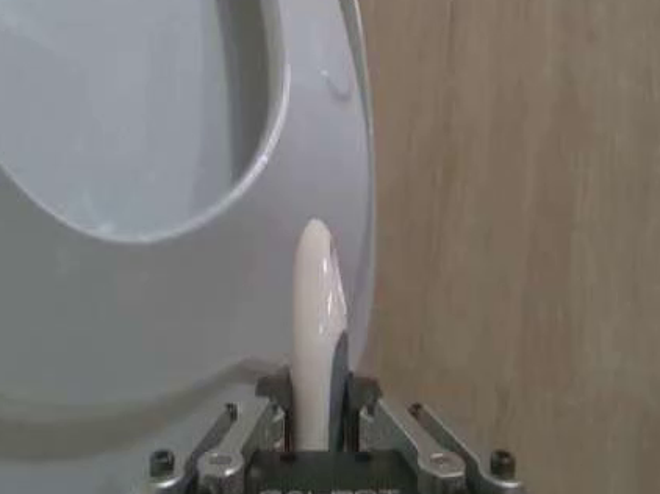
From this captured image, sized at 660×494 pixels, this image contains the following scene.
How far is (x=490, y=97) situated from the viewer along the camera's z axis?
683mm

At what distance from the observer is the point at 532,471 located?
21.91 inches

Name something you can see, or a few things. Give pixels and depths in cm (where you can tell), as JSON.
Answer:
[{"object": "raised lid", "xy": [27, 258]}, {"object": "handle", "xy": [316, 299], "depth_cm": 18.4}]

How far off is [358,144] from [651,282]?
350 mm

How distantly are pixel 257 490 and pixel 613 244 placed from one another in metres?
0.532

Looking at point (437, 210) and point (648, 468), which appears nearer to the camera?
point (648, 468)

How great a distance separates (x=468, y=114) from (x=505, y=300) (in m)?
0.202

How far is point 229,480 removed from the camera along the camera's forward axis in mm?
119

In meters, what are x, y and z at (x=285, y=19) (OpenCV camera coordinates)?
(-0.031, -0.113, 0.334)

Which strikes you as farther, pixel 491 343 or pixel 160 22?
pixel 491 343

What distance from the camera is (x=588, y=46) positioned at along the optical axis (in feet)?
2.005

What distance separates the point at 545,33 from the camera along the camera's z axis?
0.651m

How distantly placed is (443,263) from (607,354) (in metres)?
0.206

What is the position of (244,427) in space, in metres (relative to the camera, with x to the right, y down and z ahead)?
(-0.025, 0.039, 0.144)

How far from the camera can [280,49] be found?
0.329 meters

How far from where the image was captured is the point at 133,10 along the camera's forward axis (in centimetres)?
30.9

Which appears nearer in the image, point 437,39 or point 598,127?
point 598,127

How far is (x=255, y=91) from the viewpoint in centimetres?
34.8
